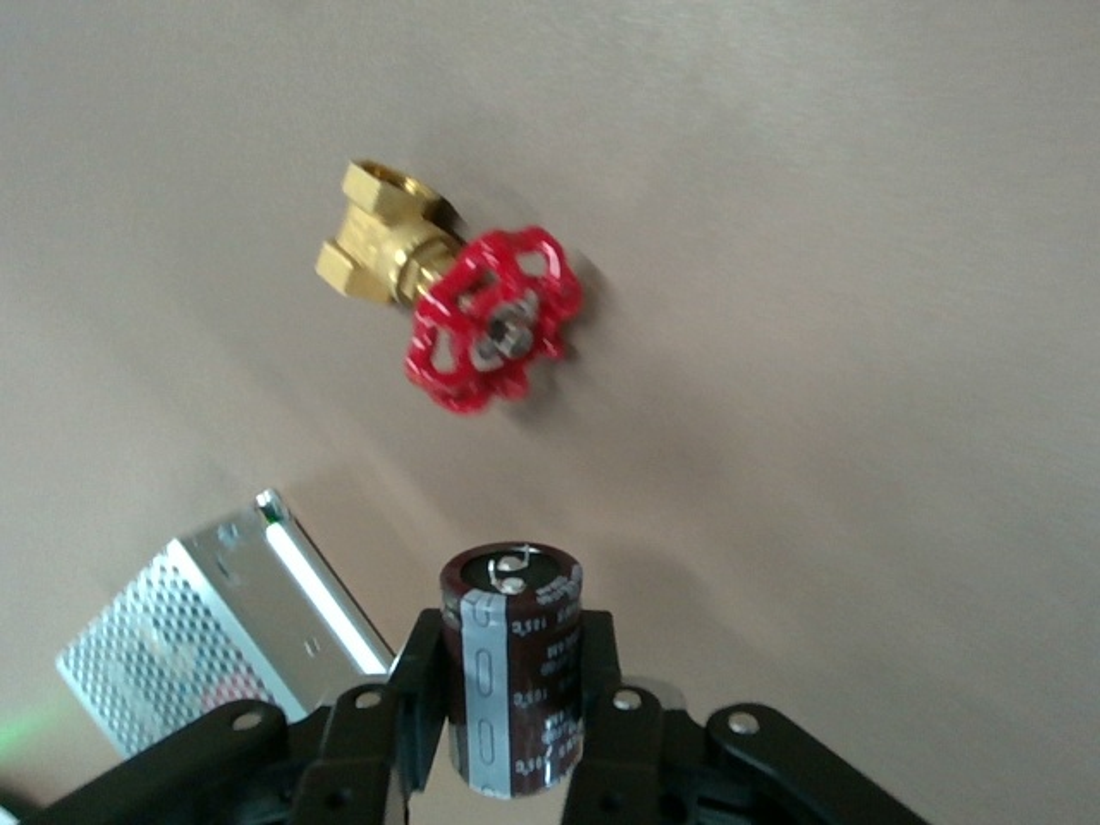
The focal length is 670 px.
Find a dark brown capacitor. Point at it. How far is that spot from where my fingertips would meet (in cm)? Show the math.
Where the fingertips would meet: pixel (513, 671), depth ≈ 16.4 cm
Dark brown capacitor: pixel (511, 664), depth ≈ 13.0 cm
Forward = object depth - fingertip depth = 13.0 - 16.4 = -3.4 cm
Right of the fingertips ≈ 0.2 cm
Down from the fingertips ≈ -1.4 cm
Total distance = √(forward² + right² + down²) = √((-3.4)² + 0.2² + (-1.4)²) = 3.7 cm
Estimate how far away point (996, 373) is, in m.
0.155
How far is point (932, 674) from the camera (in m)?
0.179
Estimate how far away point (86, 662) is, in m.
0.257
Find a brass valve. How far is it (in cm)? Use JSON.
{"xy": [458, 303], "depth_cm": 15.2}
